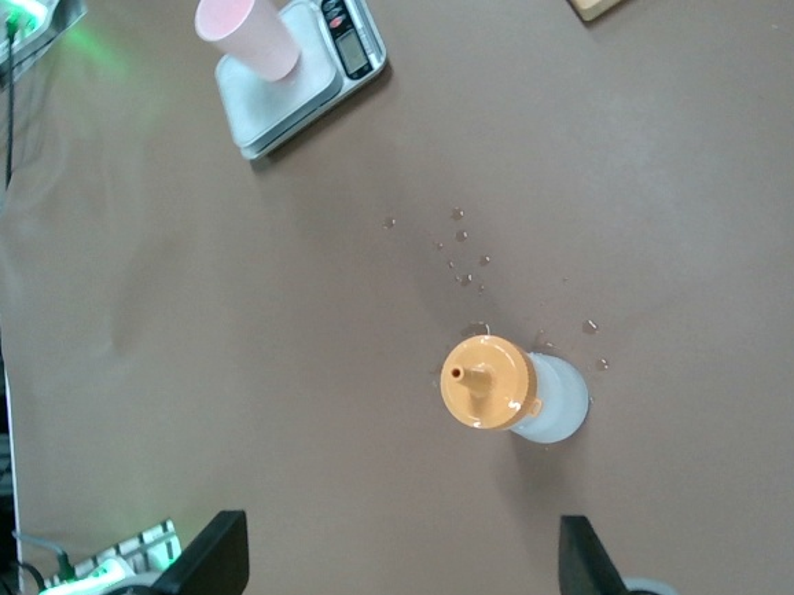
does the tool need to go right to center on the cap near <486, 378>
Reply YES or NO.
YES
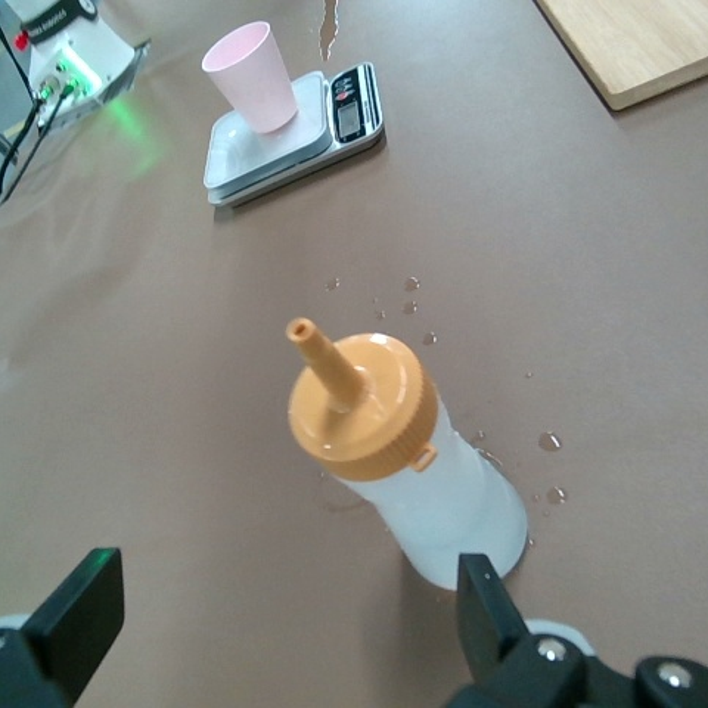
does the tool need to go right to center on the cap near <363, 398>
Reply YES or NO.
YES
